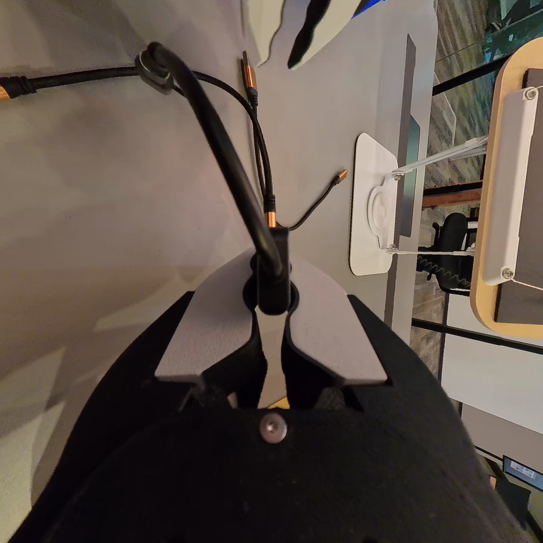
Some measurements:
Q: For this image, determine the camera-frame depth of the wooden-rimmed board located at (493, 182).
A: Around 26.3 cm.
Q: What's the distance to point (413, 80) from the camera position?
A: Around 48.1 cm.
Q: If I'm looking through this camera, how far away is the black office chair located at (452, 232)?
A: Around 154.2 cm.
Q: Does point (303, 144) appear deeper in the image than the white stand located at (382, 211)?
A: No.
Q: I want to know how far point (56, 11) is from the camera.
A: Around 12.9 cm.
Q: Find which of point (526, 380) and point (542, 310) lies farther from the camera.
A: Point (526, 380).
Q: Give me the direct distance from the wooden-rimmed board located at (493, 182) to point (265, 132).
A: Around 26.7 cm.
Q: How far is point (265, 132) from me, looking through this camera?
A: Around 23.5 cm.
